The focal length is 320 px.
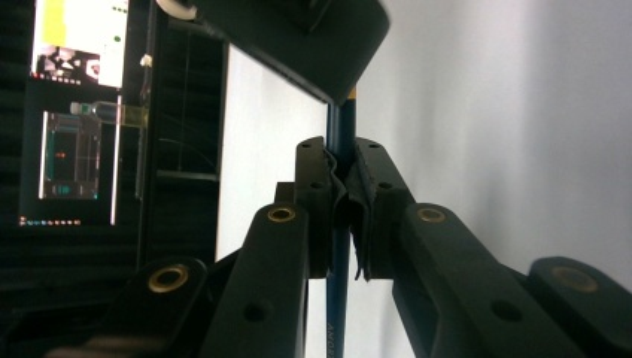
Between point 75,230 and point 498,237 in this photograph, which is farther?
point 75,230

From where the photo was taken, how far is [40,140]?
1.426 metres

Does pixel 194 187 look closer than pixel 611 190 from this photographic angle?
No

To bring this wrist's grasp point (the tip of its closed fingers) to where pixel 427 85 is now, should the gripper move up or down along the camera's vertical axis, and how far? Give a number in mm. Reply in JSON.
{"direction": "up", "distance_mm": 40}

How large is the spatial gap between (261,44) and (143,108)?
138.4 cm

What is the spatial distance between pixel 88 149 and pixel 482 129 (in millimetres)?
1782

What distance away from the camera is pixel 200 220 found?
160.9cm

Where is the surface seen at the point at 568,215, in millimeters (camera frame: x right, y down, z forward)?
(67, 10, 85)

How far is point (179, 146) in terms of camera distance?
1.661 m

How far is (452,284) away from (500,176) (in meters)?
0.062

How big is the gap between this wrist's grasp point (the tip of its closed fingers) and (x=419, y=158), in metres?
0.040

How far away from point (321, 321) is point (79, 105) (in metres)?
1.397

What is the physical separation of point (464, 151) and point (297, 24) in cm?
7.6

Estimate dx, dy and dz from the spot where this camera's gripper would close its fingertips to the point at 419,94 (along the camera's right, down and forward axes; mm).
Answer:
(33, -37, 22)

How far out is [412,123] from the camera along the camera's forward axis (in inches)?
5.39

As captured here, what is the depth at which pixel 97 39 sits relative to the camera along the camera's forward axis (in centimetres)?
150.4

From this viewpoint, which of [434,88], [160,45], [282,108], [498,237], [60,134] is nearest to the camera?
[498,237]

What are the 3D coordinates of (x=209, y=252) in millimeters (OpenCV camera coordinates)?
(-533, 367, 1616)

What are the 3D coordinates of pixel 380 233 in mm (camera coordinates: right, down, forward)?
(16, 13, 80)

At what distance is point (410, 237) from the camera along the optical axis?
0.070m

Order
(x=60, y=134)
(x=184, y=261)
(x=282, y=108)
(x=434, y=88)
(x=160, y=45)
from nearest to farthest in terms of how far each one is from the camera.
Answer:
1. (x=184, y=261)
2. (x=434, y=88)
3. (x=282, y=108)
4. (x=160, y=45)
5. (x=60, y=134)

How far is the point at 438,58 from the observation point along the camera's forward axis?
12.5cm

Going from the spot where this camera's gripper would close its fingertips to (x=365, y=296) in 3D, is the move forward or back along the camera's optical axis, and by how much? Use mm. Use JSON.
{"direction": "forward", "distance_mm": 49}

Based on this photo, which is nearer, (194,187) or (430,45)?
(430,45)

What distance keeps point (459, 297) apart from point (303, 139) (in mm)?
189

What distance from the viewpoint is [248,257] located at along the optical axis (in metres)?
0.060

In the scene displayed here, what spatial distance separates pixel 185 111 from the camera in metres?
1.685
